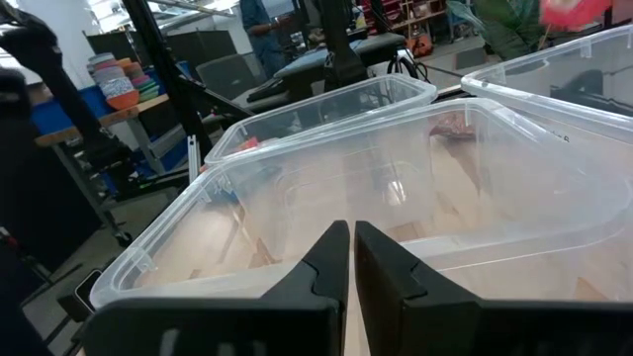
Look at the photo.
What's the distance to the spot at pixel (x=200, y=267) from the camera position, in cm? around 24.6 cm
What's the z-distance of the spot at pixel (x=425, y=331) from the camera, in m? around 0.050 m
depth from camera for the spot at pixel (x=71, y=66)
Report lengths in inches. around 134.9 in
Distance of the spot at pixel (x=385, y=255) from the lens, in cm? around 7.7 cm
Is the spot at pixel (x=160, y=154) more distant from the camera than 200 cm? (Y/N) Y
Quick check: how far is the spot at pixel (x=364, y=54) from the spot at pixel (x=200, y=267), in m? around 1.087 m
